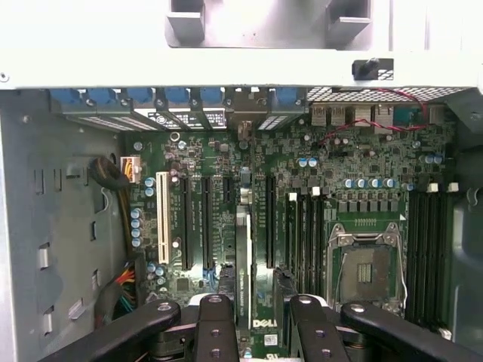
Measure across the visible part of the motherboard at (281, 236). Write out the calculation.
Actual size ~ 26.9 cm
Endpoints: (139, 252), (409, 222)
Size in pixels = sqrt((409 - 139)**2 + (252 - 222)**2) = 272 px
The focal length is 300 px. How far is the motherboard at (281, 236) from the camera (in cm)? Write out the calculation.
Distance from the camera = focal length * actual size / size in pixels = 300 * 26.9 / 272 = 29.7 cm
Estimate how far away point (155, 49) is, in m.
0.131
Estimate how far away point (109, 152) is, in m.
0.259
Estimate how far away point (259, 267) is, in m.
0.293
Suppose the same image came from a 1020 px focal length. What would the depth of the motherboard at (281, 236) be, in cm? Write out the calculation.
Distance from the camera = focal length * actual size / size in pixels = 1020 * 26.9 / 272 = 100.9 cm
